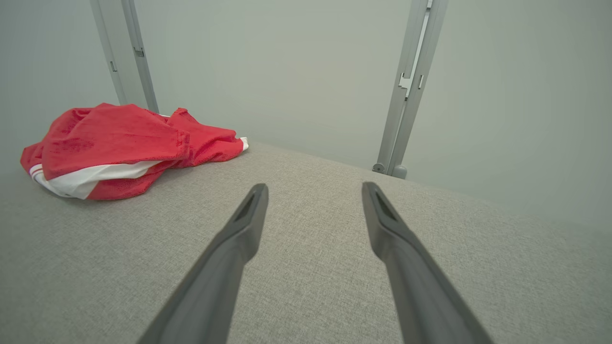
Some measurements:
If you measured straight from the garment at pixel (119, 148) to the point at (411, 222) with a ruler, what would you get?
0.402 m
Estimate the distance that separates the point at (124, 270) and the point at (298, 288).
0.168 m
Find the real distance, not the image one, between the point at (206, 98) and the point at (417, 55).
0.739 m
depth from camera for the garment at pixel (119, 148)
0.316 m
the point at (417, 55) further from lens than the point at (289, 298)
Yes
